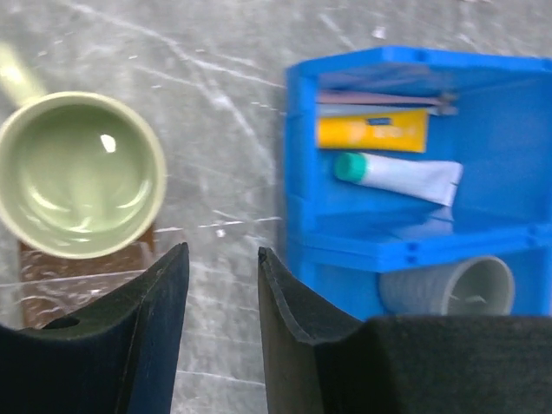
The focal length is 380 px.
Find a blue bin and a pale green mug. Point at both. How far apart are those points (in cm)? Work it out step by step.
Blue bin: pixel (365, 232), depth ≈ 31.9 cm
Pale green mug: pixel (76, 158), depth ≈ 28.2 cm
Gap in the image plane ≈ 23.7 cm
Depth gap = 31.9 − 28.2 = 3.7 cm
Distance = √(gap in the image plane² + depth gap²) = √(23.7² + 3.7²) = 24.0 cm
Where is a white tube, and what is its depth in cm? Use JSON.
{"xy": [424, 180], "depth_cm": 39.6}
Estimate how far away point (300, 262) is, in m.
0.327
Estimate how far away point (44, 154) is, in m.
0.268
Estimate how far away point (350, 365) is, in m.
0.037
